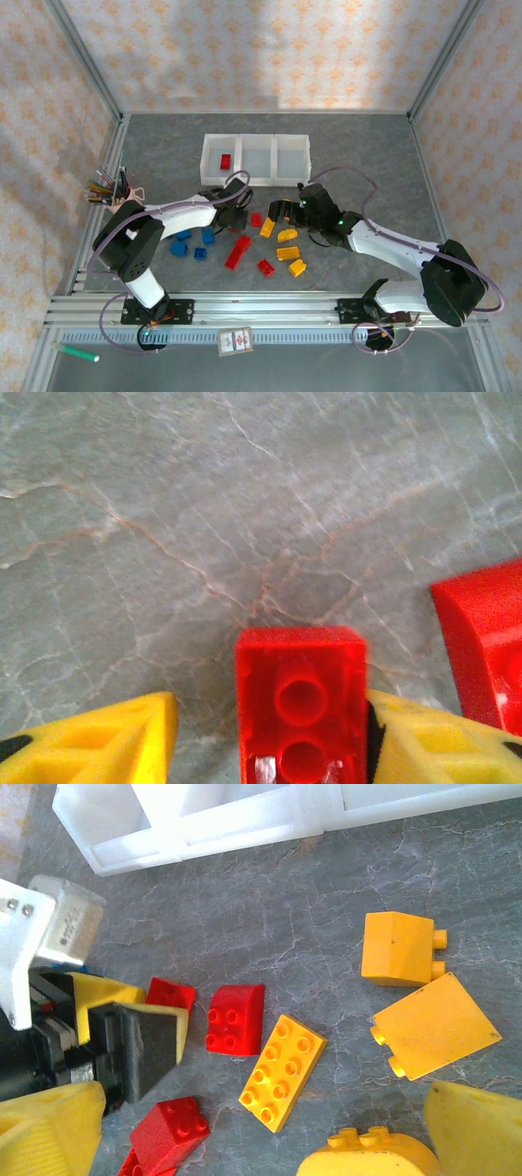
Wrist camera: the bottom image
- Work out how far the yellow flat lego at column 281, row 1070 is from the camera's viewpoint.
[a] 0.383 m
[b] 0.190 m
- b
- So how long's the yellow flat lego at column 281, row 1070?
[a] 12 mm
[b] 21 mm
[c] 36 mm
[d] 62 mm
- d
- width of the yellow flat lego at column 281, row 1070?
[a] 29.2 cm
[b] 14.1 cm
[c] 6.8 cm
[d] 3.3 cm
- d
